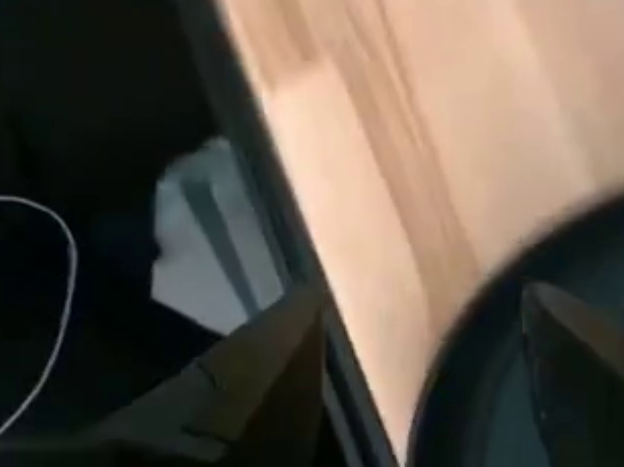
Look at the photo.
Question: Let me know whether the spot at pixel (464, 317) is farther from the camera than 100 mm. Return a boolean.
Answer: True

Question: is the spot at pixel (330, 21) more distant from the lens than the spot at pixel (511, 425)
Return a boolean.
Answer: True

Question: What is the true 3D distance from the spot at pixel (618, 31) to the spot at pixel (464, 317) in mm? Just the number.
Answer: 91

Question: Checking: how far is the spot at pixel (393, 202) from my camera right now in mm? Just the number.
Answer: 220

Question: What is the depth value of the spot at pixel (618, 31) in mm? Just the number.
Answer: 168

